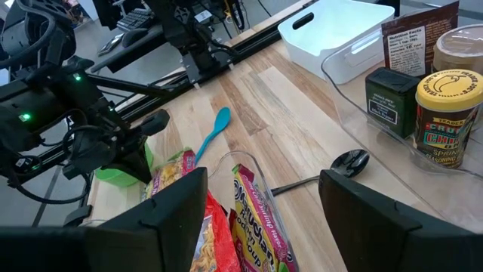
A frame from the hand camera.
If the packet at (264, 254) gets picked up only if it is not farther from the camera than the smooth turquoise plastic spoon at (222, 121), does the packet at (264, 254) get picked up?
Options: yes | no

yes

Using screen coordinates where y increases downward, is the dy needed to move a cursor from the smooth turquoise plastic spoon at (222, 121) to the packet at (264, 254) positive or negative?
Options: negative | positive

positive

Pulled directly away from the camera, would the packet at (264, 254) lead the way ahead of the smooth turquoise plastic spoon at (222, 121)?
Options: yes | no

no

